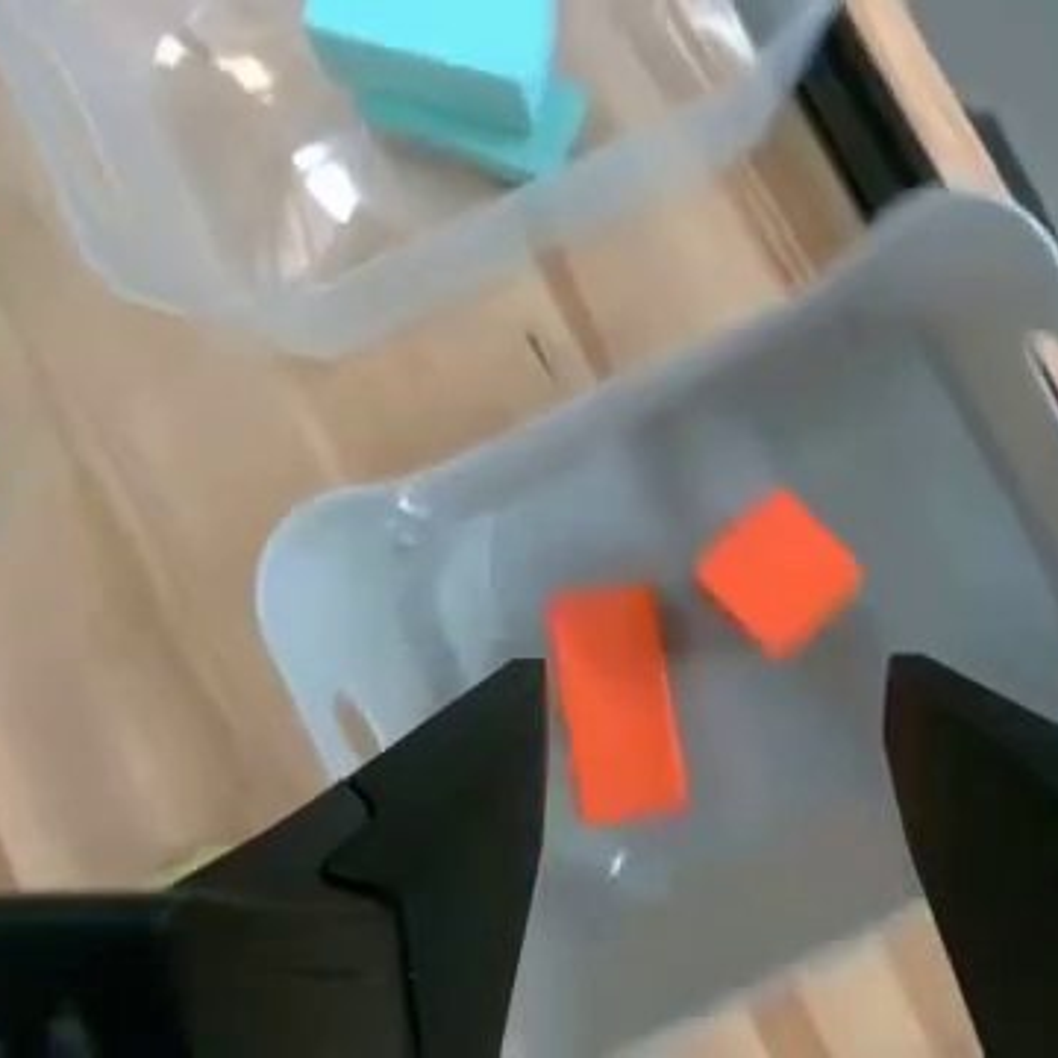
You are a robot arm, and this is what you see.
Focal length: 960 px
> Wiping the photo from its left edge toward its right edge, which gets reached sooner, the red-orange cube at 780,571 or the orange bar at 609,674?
The orange bar
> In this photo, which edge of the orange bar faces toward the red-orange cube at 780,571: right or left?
Right
